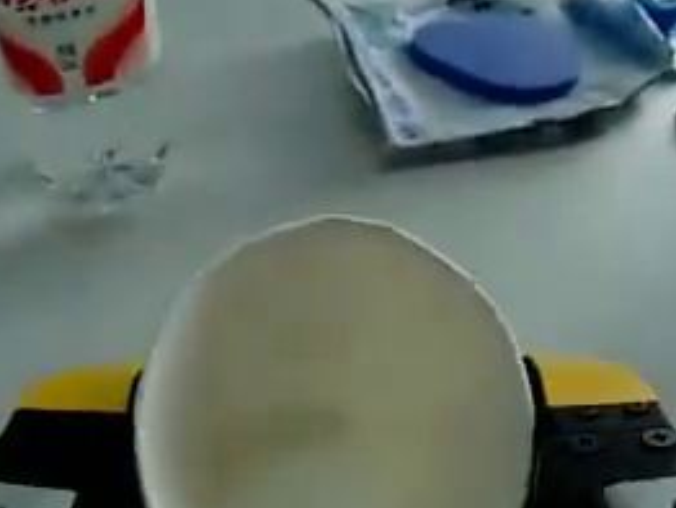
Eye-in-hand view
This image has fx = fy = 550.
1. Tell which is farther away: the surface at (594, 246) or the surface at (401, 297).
The surface at (594, 246)
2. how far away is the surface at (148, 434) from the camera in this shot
3.3 inches
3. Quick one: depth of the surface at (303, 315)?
4.2 inches
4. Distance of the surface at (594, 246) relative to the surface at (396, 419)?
6.3 inches
